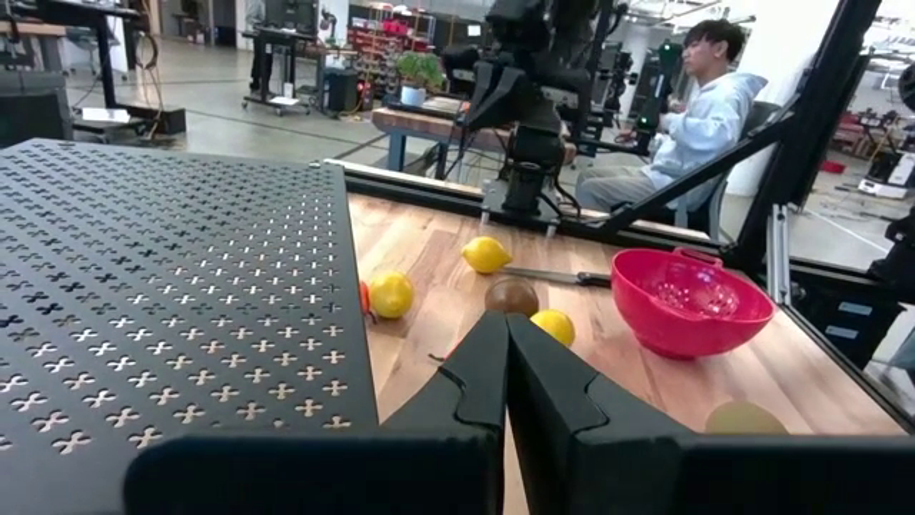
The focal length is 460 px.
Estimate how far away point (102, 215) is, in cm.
23.8
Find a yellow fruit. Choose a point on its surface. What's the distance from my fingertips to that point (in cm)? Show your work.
Where the fingertips would meet: at (503, 342), depth ≈ 11.0 cm
Yellow fruit: at (483, 252), depth ≈ 55.6 cm
Ahead = object depth - fingertip depth = 55.6 - 11.0 = 44.6 cm
Right of the fingertips ≈ 1.8 cm
Down from the fingertips ≈ -3.0 cm
Total distance = sqrt(ahead^2 + right^2 + down^2) = sqrt(44.6^2 + 1.8^2 + (-3.0)^2) = 44.7 cm
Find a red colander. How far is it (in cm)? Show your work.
Pixel: (684, 319)
Edge pixels: (616, 303), (772, 303)
Apparent size = 772 - 616 = 156 px
True size ≈ 14.2 cm
Distance from the camera = focal length * true size / apparent size = 460 * 14.2 / 156 = 41.9 cm
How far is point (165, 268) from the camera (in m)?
0.199
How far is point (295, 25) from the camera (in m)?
5.212
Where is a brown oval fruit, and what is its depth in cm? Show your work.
Pixel: (509, 293)
Edge pixels: (486, 291), (538, 300)
Apparent size = sqrt((538 - 486)^2 + (300 - 291)^2) = 53 px
True size ≈ 5.1 cm
Distance from the camera = focal length * true size / apparent size = 460 * 5.1 / 53 = 44.3 cm
